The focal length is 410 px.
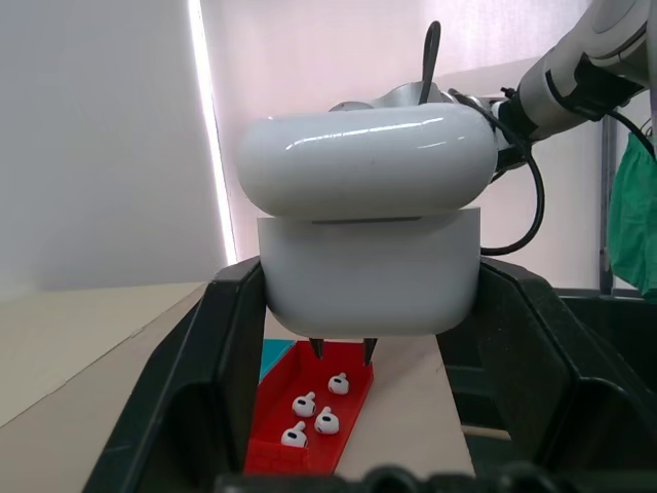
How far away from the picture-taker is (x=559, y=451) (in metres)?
0.06

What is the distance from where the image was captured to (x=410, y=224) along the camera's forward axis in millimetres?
85

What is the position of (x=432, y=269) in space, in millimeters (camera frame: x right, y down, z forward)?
(22, 4, 85)

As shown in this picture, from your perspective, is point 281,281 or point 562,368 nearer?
point 562,368

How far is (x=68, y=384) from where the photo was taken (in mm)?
412

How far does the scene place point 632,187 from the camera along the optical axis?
77.9 cm

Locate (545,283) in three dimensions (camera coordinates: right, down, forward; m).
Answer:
(0.041, 0.006, 0.075)

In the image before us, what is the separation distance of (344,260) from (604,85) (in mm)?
273

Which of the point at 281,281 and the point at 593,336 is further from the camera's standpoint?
the point at 281,281

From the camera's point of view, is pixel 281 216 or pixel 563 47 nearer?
pixel 281 216

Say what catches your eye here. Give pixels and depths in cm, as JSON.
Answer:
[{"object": "case", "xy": [368, 287], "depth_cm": 8.8}]

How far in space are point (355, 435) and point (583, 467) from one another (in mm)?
244

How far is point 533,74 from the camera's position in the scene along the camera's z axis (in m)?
0.32

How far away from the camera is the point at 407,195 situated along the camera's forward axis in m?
0.07

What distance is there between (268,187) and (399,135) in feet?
0.09

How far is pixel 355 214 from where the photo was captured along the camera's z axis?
0.262 ft

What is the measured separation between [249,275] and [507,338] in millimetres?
53

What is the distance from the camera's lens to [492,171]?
3.07 inches
